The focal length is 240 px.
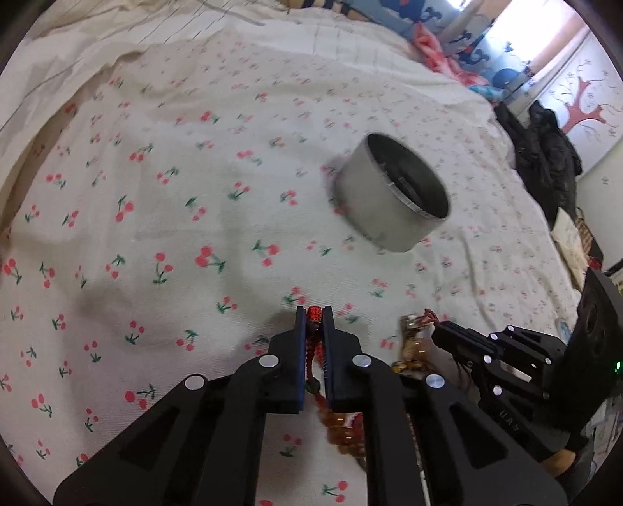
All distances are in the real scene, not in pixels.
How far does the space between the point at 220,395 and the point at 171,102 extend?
25.0 centimetres

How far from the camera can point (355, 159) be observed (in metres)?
0.168

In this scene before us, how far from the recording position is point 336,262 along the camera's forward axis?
0.503 feet

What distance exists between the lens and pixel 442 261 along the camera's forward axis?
0.660 ft

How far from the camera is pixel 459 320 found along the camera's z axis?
18.4 cm

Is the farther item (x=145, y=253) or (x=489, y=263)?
(x=489, y=263)

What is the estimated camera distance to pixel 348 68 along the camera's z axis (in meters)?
0.342

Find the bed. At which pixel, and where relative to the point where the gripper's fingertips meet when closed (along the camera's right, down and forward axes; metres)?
(195, 194), offset (-0.068, -0.070, -0.003)

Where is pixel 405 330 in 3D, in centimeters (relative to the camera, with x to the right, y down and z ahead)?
(6.7, 5.4, 15.4)

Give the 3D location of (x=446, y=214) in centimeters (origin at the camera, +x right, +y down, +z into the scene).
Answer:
(11.3, -3.3, 17.5)

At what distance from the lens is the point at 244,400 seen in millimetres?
58

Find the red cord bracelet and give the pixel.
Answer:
(314, 342)

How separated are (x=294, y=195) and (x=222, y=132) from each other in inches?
2.86

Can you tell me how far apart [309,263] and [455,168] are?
1.021 feet

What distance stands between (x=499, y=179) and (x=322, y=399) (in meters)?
0.542

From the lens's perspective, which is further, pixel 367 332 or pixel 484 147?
pixel 484 147

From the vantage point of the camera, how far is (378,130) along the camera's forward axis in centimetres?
27.3

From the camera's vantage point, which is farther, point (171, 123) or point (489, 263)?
point (489, 263)

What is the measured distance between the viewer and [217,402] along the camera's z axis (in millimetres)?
62
